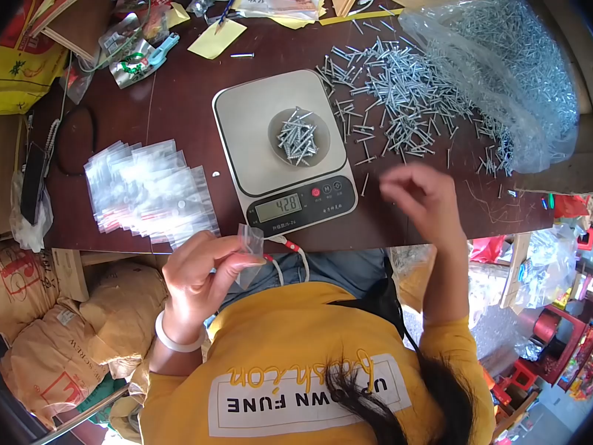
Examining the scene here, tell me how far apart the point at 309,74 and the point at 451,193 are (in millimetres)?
224

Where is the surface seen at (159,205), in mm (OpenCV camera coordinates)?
(-194, -24, 281)

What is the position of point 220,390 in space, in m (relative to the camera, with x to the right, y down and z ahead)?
(-0.075, 0.166, 0.172)

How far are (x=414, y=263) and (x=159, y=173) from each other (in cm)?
71.3

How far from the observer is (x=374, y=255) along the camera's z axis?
15.04 inches

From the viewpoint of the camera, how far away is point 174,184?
0.930 feet

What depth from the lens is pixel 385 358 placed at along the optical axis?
0.660 feet

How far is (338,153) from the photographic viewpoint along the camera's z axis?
0.271 m

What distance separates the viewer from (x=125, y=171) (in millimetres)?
265

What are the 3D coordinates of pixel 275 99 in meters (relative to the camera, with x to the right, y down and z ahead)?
(-0.026, -0.152, 0.253)

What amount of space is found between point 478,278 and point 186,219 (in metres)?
1.282

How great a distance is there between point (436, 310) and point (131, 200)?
497 mm

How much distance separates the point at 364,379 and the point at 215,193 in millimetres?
291

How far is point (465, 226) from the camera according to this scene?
365 millimetres

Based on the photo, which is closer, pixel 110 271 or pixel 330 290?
pixel 330 290

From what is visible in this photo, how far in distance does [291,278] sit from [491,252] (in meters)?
0.887

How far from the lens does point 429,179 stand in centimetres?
21.1

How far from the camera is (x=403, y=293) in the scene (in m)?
0.597

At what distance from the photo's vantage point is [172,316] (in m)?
0.211
